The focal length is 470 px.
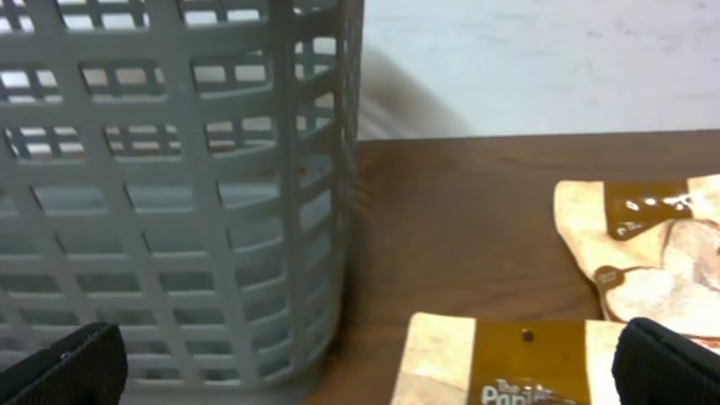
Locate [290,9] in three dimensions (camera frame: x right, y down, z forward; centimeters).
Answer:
(-2.4, -6.6, 15.8)

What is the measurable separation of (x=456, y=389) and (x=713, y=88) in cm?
55.3

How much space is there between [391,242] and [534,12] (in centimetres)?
33.6

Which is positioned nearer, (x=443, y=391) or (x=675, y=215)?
(x=443, y=391)

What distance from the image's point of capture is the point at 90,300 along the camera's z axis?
0.213m

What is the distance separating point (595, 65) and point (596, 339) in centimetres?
41.9

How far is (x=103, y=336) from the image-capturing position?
0.089 metres

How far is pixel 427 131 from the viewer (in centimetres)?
62.1

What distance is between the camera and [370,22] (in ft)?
1.812

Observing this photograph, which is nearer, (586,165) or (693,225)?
(693,225)

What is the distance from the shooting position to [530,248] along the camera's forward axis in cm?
40.6

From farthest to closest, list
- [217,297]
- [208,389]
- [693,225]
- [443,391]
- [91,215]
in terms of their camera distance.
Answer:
[693,225]
[443,391]
[208,389]
[217,297]
[91,215]

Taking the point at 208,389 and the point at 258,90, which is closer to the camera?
the point at 258,90

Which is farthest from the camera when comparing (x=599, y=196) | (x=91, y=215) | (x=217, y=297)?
(x=599, y=196)

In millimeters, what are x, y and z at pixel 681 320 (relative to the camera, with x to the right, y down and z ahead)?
(204, 75, 291)

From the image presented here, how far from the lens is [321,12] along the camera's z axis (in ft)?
0.562

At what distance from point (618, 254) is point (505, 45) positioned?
30.2 cm

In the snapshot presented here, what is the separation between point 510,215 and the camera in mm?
454

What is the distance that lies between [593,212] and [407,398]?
0.250 metres

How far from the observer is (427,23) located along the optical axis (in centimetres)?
55.1

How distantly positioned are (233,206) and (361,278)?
20.6 cm

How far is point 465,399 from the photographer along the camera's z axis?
0.920 feet

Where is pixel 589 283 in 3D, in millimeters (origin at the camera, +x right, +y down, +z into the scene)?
(180, 63, 364)
